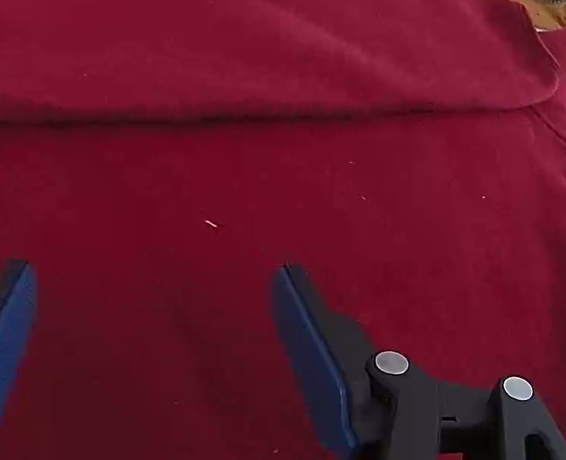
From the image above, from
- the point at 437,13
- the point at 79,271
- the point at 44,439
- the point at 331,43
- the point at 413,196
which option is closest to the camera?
the point at 44,439

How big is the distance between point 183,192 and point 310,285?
0.07 metres

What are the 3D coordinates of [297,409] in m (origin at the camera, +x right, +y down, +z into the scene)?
(0.007, 0.055, 0.137)

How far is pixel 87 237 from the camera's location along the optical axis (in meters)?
0.14

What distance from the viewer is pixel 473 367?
0.530ft

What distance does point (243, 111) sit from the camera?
0.574 ft

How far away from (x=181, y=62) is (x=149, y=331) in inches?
4.35

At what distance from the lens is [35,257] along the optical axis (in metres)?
0.13

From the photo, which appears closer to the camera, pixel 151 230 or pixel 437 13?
pixel 151 230

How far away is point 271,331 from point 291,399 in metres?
0.02

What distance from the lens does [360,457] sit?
7.4cm

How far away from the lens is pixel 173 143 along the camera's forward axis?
0.534 feet

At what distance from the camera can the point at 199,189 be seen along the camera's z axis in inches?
6.24

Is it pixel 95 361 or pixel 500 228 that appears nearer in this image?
pixel 95 361

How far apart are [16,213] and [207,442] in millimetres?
92

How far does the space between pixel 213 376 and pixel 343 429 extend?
0.07m

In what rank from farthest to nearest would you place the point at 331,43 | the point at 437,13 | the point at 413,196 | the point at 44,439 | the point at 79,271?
the point at 437,13 > the point at 331,43 > the point at 413,196 > the point at 79,271 > the point at 44,439

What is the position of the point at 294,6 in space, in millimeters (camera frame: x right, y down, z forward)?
(10, -112, 217)

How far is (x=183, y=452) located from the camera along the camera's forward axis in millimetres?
119

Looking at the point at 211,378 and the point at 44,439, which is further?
the point at 211,378

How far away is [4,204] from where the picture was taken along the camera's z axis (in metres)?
0.13

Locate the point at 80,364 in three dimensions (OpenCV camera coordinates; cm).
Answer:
(-5.5, 4.0, 11.8)

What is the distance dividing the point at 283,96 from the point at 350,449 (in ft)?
0.47
